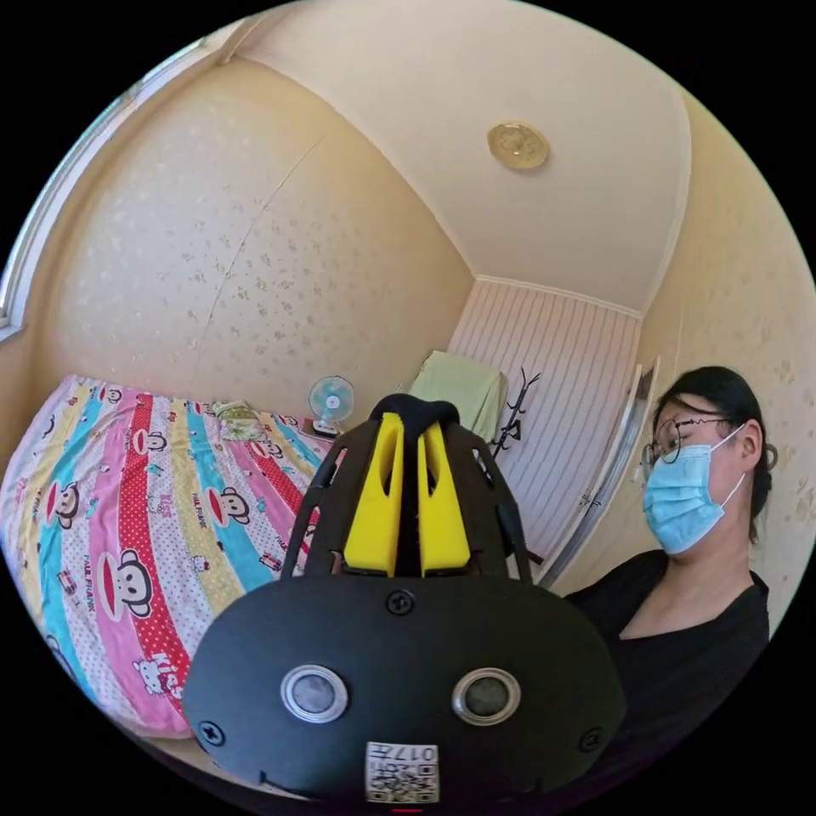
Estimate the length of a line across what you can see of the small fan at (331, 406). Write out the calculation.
True size: about 33.2 cm
Edge pixels: (309, 406), (354, 406)
Size in the image = 354 - 309 = 45 px
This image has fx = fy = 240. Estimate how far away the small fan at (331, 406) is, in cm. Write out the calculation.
Distance = focal length * true size / size in the image = 240 * 33.2 / 45 = 177.1 cm
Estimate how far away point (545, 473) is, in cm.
216.6
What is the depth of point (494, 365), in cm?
251.5
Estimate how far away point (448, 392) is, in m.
2.403
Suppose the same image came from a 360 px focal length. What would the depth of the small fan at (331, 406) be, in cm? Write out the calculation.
Distance = focal length * true size / size in the image = 360 * 33.2 / 45 = 265.6 cm
